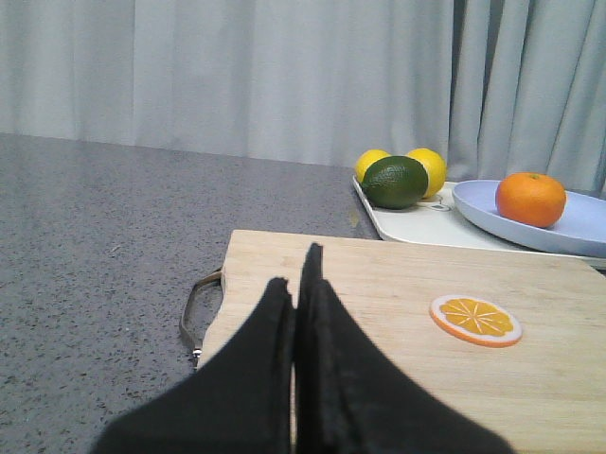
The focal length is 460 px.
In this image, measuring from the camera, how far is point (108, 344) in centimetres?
26.8

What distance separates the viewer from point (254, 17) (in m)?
0.70

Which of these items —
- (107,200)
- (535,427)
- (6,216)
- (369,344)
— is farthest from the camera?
(107,200)

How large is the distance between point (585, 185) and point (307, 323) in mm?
889

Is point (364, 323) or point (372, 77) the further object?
point (372, 77)

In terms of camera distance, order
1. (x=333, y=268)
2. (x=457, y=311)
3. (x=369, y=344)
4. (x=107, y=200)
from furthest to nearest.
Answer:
(x=107, y=200)
(x=333, y=268)
(x=457, y=311)
(x=369, y=344)

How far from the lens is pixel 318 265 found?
127 mm

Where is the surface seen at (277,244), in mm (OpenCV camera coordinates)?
(-22, 33, 398)

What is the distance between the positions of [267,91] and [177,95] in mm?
141

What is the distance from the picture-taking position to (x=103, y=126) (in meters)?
0.74

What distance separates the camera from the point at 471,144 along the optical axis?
31.17 inches

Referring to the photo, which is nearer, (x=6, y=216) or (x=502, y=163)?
(x=6, y=216)

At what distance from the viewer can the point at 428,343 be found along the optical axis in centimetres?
27.9

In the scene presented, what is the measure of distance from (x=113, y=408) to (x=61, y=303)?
0.11 meters

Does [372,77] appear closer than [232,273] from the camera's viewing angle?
No

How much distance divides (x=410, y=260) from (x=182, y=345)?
0.678 ft

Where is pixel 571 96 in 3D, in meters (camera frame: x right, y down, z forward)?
(0.441, -0.180, 0.771)

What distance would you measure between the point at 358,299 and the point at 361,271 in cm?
4.4

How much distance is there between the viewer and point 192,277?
0.36 metres

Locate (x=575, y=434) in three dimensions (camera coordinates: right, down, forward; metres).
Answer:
(0.128, 0.108, 0.221)

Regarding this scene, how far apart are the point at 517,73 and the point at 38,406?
788mm

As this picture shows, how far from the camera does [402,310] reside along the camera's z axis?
313 mm

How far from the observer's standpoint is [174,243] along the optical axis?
16.34 inches
